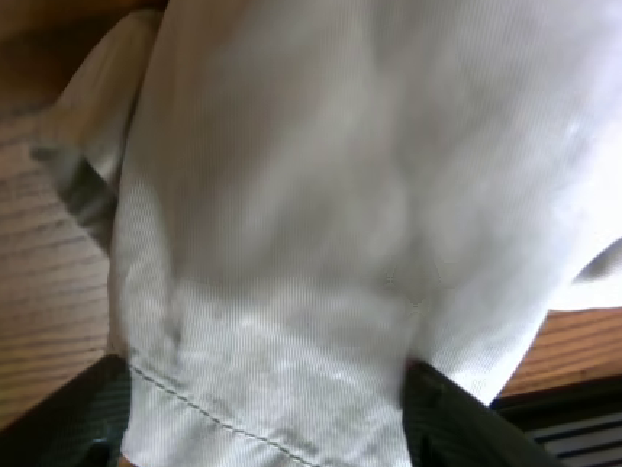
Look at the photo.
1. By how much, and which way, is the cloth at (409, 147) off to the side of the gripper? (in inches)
Around 1.0 in right.
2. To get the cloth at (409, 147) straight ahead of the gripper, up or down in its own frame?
Go up.
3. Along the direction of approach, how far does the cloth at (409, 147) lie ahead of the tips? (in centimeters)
The cloth at (409, 147) is 0.8 cm ahead.
